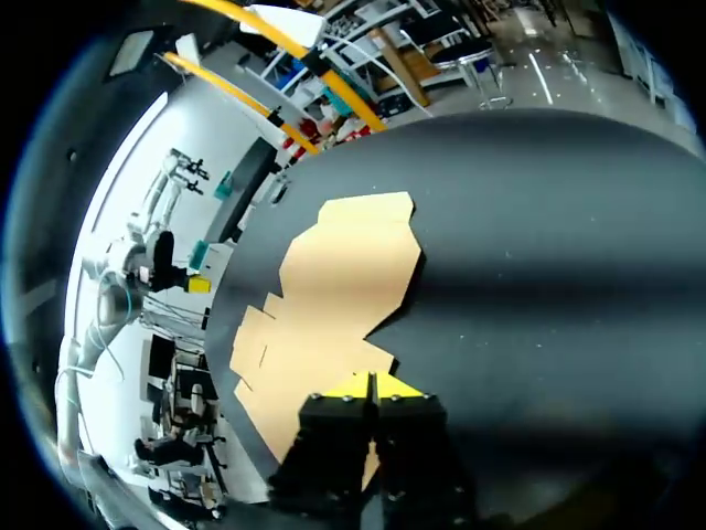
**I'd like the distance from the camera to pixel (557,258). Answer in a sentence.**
Pixel (557,258) sits about 5.7in away.

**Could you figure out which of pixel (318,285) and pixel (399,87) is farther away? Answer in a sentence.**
It would be pixel (399,87).

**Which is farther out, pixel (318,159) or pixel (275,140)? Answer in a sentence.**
That would be pixel (275,140).

